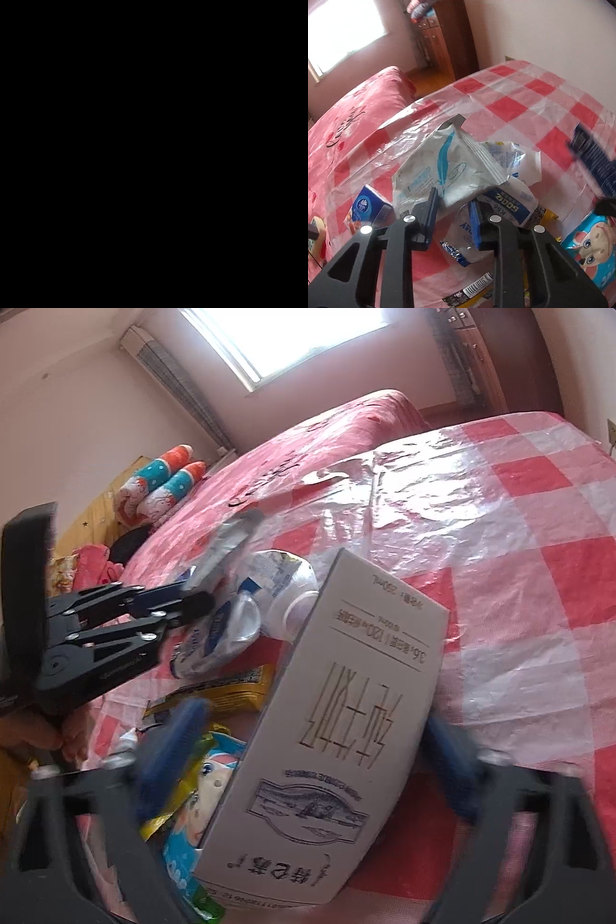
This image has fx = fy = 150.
Please tell me the depth of the small blue box near column 367, row 208 as seen from the camera. Measure in inches. Just the number.
=> 5.8
Which sits closer to the camera, the wooden cabinet near column 445, row 36 or the red-checked plastic sheet near column 514, row 95, in this frame?
=> red-checked plastic sheet
Is it more than 4 inches from the camera to pixel column 506, row 130? Answer yes or no.
=> Yes.
How far would I have to move to get from the red-checked plastic sheet near column 514, row 95 to the wooden cabinet near column 445, row 36 in a straight line? Measure in inches. Just the number.
=> 49.3
